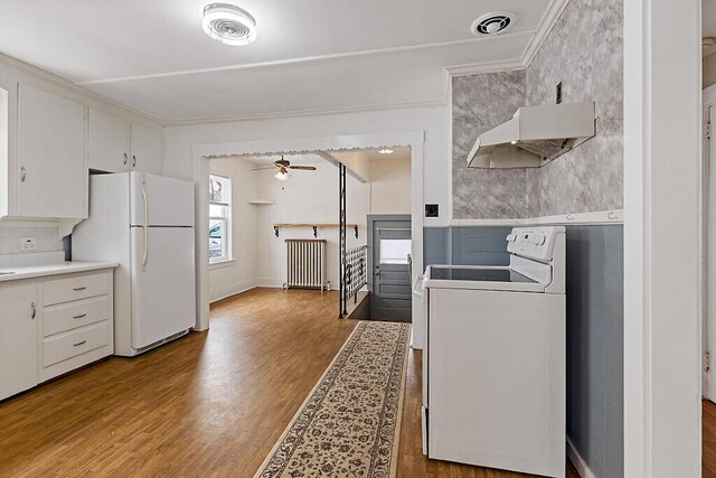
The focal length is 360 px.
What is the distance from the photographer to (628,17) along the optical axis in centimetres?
119

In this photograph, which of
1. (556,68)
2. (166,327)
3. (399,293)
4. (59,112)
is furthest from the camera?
(399,293)

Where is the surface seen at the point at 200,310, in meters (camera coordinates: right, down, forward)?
(-1.80, 0.82, 4.10)

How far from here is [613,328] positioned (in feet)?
4.59

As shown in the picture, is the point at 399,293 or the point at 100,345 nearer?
the point at 100,345

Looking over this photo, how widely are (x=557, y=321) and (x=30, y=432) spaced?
2.92 meters

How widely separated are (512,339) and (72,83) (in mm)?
3868

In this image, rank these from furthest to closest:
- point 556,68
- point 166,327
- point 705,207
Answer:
point 166,327
point 705,207
point 556,68

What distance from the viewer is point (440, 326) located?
1.76 metres

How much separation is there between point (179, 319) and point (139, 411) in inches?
59.8

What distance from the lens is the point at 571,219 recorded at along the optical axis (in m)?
1.80

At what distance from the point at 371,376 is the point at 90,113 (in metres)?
3.40

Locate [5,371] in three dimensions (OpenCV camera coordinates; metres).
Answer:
(-2.34, 0.88, 2.38)

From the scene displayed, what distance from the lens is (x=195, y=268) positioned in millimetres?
4016

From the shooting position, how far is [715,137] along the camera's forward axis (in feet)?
7.89

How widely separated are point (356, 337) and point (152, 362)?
1.91m

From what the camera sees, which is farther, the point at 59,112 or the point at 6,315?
the point at 59,112

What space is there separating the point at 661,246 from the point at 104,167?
4.11 meters

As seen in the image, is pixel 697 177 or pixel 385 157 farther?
pixel 385 157

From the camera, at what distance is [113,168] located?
3492 millimetres

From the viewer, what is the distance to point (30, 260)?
9.89 ft

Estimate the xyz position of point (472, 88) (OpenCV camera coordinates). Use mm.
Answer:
(893, -1167, 2793)

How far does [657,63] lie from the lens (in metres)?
1.11
